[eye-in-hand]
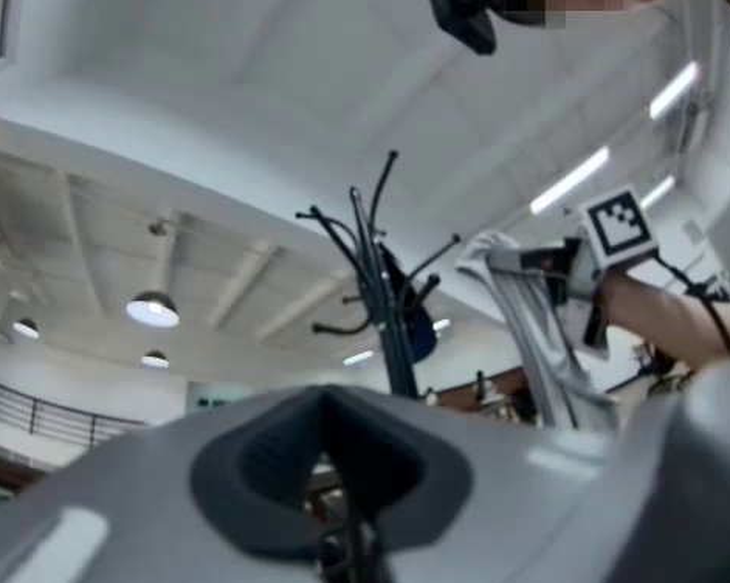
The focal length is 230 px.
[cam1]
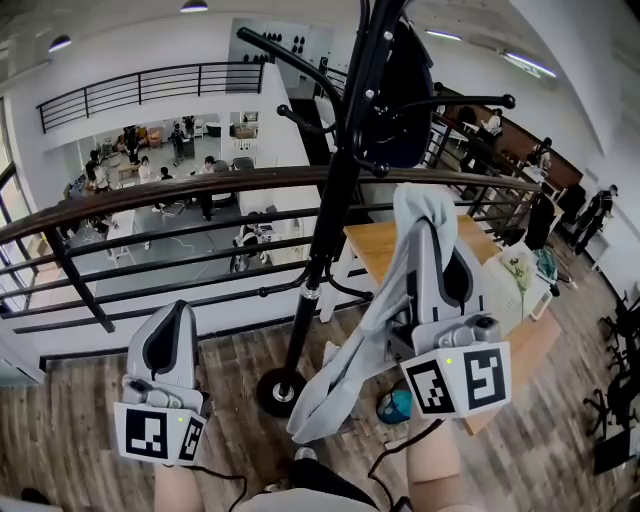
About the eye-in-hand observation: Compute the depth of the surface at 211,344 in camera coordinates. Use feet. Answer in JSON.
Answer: {"result_ft": 16.6}
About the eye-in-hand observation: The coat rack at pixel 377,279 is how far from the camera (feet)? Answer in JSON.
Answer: {"result_ft": 1.5}
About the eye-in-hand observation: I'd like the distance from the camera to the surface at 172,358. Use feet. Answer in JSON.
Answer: {"result_ft": 13.8}
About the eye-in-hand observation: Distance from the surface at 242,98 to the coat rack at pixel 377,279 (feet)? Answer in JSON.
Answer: {"result_ft": 7.0}
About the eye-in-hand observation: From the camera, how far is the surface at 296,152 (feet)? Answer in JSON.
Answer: {"result_ft": 5.3}
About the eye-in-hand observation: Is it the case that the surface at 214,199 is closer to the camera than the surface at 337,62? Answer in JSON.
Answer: {"result": true}
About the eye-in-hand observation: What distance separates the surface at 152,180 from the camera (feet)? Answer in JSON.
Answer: {"result_ft": 2.3}
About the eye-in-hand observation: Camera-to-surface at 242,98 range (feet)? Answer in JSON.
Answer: {"result_ft": 4.6}
